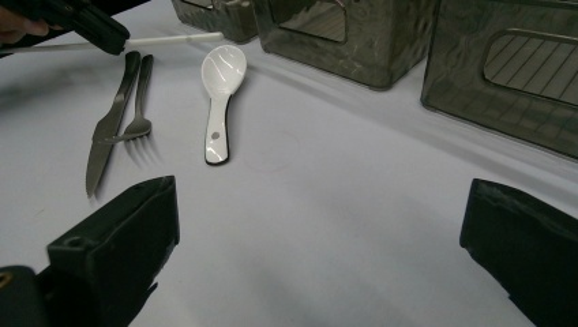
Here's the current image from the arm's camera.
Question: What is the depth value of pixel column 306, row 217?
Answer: 16.3 cm

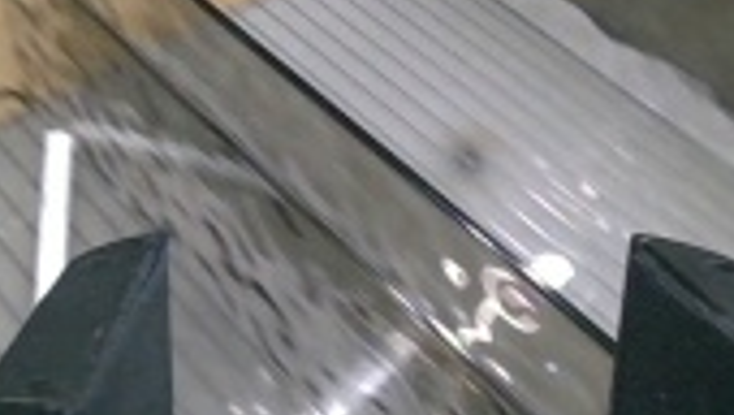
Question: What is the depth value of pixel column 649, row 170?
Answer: 33.4 cm

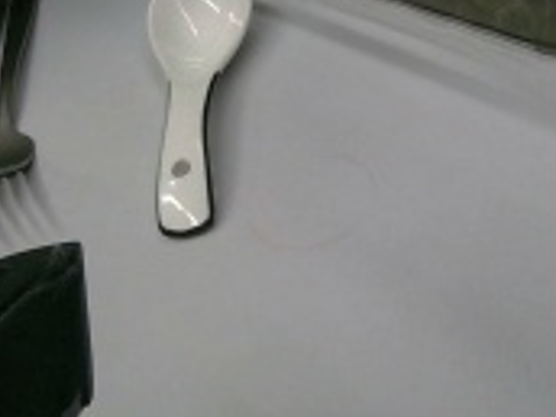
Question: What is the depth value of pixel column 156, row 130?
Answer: 25.6 cm

